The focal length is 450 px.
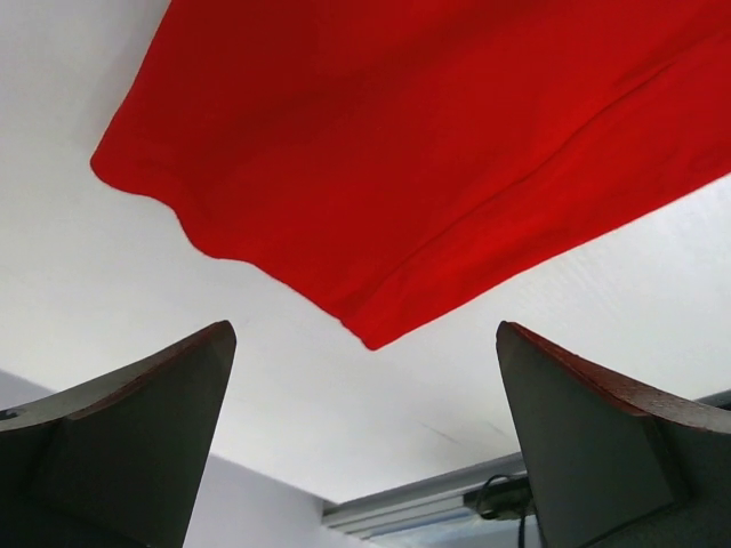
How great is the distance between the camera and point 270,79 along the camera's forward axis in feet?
0.570

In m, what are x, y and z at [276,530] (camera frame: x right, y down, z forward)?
(-0.111, 0.305, 0.544)

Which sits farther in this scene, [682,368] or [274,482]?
[274,482]

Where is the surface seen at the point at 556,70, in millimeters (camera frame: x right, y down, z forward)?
(69, -77, 162)

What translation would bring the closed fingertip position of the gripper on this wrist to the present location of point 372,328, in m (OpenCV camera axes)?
(0.005, 0.011, 0.119)

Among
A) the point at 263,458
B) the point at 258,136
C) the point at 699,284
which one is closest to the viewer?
the point at 258,136

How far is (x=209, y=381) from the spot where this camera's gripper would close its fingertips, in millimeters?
50

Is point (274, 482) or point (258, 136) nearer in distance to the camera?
point (258, 136)

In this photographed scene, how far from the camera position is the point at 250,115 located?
7.25 inches

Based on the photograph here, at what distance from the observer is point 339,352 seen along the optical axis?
307 mm

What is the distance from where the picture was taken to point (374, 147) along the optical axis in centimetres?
19.0

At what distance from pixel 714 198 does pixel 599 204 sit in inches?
2.02

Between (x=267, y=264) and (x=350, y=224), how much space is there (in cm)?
5.4

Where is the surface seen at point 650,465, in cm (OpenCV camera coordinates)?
(4.4, 2.8, 6.9)

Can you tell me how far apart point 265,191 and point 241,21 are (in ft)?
0.233

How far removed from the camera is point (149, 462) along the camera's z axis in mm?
94

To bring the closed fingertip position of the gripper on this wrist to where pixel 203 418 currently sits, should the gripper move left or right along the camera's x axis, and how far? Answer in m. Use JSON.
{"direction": "left", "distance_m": 0.044}

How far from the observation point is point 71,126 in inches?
7.69

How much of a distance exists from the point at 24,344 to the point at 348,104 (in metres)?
0.310

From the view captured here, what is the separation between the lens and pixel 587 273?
9.35 inches

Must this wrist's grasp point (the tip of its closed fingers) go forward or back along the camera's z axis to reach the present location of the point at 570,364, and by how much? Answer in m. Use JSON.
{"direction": "back", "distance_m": 0.047}

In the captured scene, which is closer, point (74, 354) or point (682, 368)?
point (682, 368)

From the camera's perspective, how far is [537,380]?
11.4 centimetres

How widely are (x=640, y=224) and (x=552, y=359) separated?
14.3 centimetres

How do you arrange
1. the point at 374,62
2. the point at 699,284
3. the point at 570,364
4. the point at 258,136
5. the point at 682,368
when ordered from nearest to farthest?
the point at 570,364 → the point at 374,62 → the point at 258,136 → the point at 699,284 → the point at 682,368

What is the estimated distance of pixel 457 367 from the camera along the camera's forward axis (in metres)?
0.309

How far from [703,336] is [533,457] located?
219 millimetres
